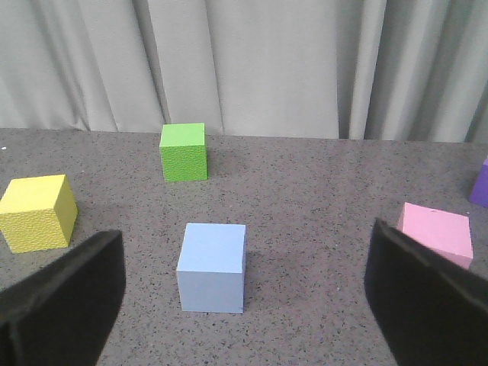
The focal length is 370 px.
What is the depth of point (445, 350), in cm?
7.3
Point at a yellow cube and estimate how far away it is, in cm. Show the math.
Position in the image: (38, 206)
Endpoints: (34, 178), (42, 250)
Apparent size = sqrt((42 - 34)**2 + (250 - 178)**2) = 72 px
True size ~ 8.4 cm
Distance from the camera = focal length * true size / apparent size = 370 * 8.4 / 72 = 43.2 cm
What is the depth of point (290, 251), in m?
0.43
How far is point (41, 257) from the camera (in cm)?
42.4
